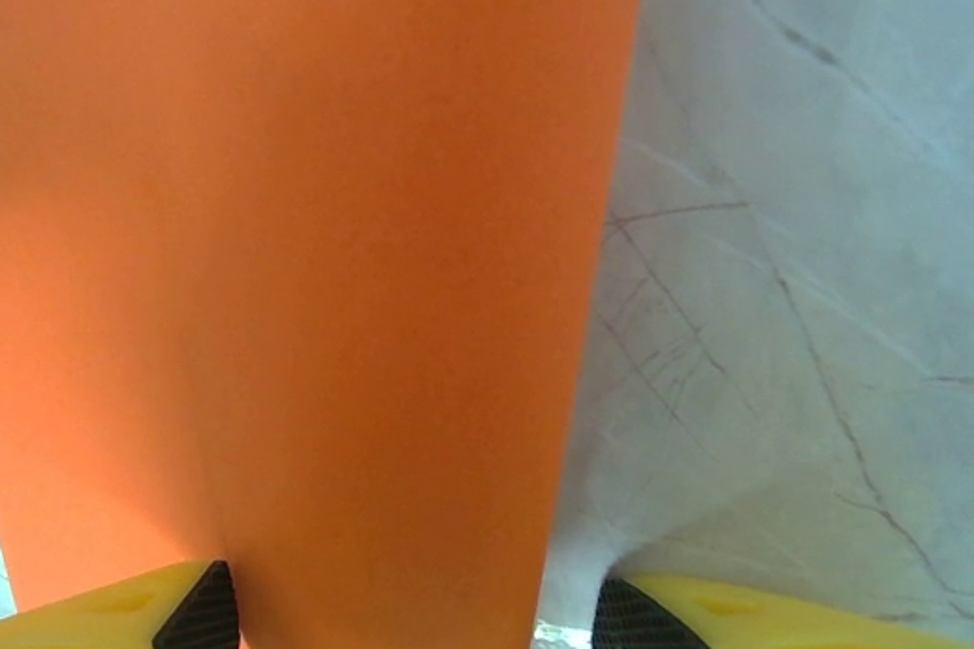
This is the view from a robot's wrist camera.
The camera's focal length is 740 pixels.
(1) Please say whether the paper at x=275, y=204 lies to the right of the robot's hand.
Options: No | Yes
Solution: No
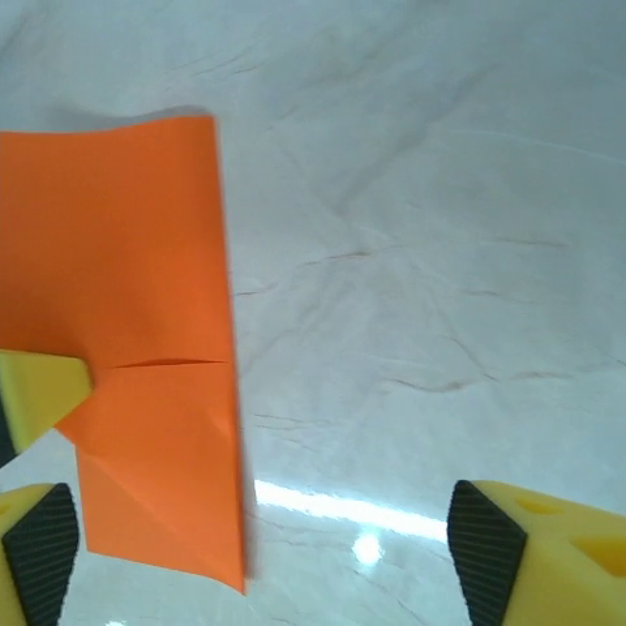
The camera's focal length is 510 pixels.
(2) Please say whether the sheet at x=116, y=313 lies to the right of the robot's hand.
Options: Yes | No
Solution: No
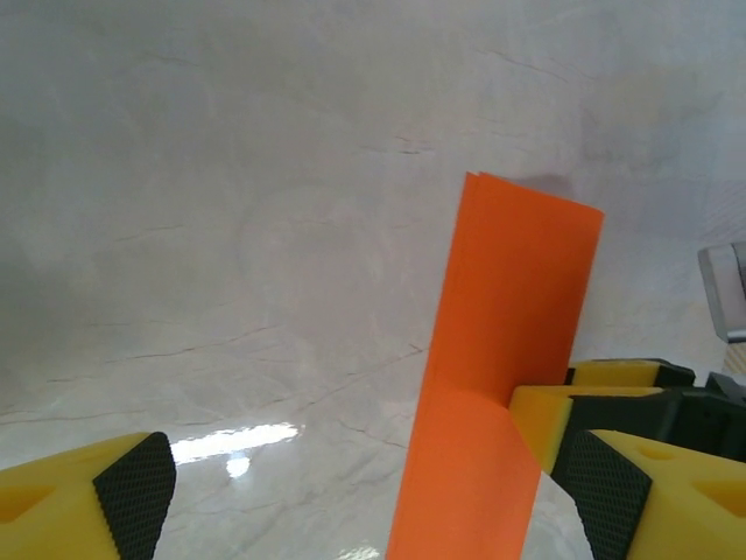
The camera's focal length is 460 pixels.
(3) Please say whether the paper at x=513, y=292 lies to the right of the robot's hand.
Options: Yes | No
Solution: Yes
